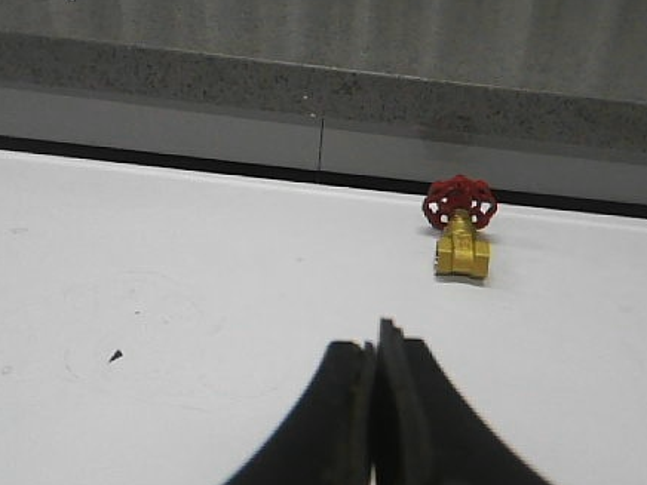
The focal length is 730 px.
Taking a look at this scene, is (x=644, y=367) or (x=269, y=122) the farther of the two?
(x=269, y=122)

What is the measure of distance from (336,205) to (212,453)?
25.9 centimetres

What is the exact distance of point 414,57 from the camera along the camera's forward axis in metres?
0.571

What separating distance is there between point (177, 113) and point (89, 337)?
22.9cm

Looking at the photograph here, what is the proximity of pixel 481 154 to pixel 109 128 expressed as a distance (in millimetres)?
296

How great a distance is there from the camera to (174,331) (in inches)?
16.26

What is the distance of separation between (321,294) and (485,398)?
0.124 m

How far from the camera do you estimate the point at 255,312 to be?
17.04 inches

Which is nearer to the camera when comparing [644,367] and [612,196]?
[644,367]

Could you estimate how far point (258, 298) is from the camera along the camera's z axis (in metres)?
0.445

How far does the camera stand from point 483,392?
1.259 ft

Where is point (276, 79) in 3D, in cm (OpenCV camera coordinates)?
(-3.4, -12.1, 53.9)

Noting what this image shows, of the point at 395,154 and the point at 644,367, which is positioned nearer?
the point at 644,367

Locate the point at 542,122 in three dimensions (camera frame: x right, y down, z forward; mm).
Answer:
(165, -90, 537)

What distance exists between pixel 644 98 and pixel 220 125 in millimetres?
323

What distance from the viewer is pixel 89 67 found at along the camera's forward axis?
0.552 metres

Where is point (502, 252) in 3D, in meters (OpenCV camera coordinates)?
(0.127, 0.007, 0.510)

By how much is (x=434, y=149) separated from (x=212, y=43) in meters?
0.188

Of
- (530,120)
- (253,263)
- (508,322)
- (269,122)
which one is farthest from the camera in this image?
(269,122)

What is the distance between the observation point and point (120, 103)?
57.6 centimetres

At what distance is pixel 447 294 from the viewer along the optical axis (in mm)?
462

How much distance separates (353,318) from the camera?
1.426ft

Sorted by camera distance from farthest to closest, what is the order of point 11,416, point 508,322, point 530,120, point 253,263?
point 530,120
point 253,263
point 508,322
point 11,416
